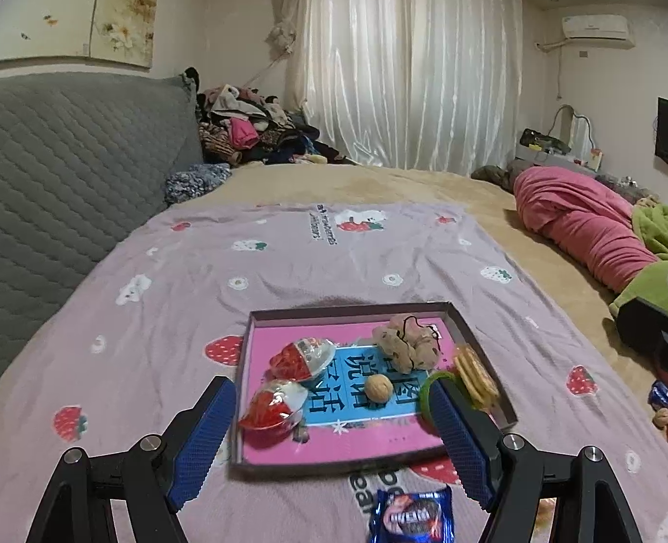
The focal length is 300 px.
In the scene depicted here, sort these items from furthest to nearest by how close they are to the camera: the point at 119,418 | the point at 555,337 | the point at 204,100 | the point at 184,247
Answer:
1. the point at 204,100
2. the point at 184,247
3. the point at 555,337
4. the point at 119,418

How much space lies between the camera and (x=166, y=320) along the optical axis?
1.395 feet

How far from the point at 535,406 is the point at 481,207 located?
0.894 m

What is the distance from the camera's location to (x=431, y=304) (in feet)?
1.464

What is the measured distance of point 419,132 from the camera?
2.402m

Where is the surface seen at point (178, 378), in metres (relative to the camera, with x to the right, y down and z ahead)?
(-0.202, 0.133, 0.334)

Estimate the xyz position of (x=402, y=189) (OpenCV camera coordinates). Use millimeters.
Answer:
(268, -325, 1144)

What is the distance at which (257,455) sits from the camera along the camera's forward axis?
0.258 meters

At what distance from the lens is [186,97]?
4.253 feet

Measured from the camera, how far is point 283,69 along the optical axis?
2130 millimetres

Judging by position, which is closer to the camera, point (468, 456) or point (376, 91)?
point (468, 456)

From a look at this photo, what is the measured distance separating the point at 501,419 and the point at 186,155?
152.5 centimetres

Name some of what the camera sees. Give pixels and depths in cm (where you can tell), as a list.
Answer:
- walnut (378,388): 31.0 cm
- beige scrunchie (408,345): 33.5 cm
- grey quilted headboard (47,175)
- blue snack packet (411,515): 18.9 cm
- wrapped cracker pack (474,375): 30.9 cm
- shallow pink-lined box (248,356): 36.6 cm

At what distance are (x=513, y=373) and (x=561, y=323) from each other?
202 mm

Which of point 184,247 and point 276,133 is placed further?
point 276,133

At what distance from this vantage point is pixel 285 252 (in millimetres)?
612

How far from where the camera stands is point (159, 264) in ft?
1.846

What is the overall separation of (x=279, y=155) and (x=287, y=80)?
1.045 meters
